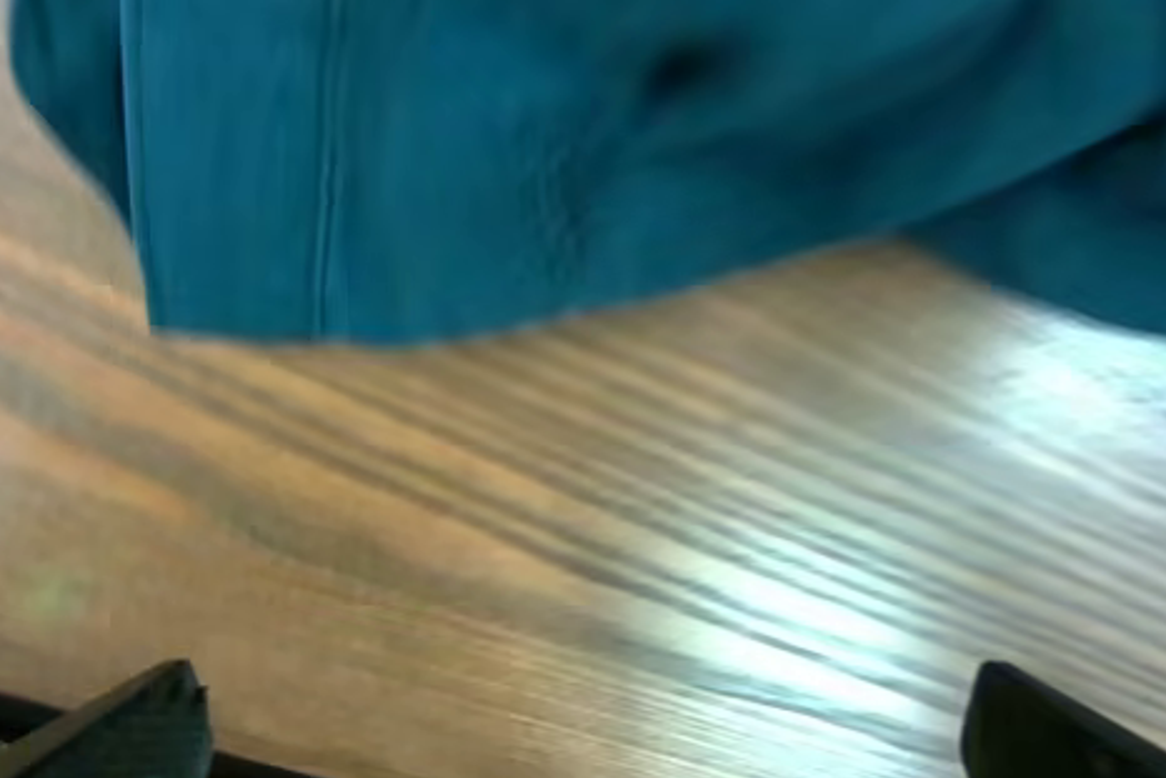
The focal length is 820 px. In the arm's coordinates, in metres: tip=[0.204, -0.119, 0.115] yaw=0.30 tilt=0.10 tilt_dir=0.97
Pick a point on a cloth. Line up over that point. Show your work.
Cloth: pixel (416, 153)
Going straight down, the gripper lands at: (551, 357)
Error right in the image ≈ -0.030 m
Error up in the image ≈ 0.052 m
Image right, in the arm's axes = (cos(yaw), sin(yaw)) = (cos(0.30), sin(0.30)) = (0.955, 0.296)
Image up, in the arm's axes = (-sin(yaw), cos(yaw)) = (-0.296, 0.955)
Move = error right × image right + error up × image up = -0.030 × (0.955, 0.296) + 0.052 × (-0.296, 0.955) = (-0.044, 0.041) m
Target = tip + move = (0.204, -0.119) + (-0.044, 0.041) = (0.160, -0.078) m
Distance to move = √((-0.044)² + 0.041²) = 0.060 m
Lined up already (within 0.02 m)? 0.060 ≥ 0.02, so no
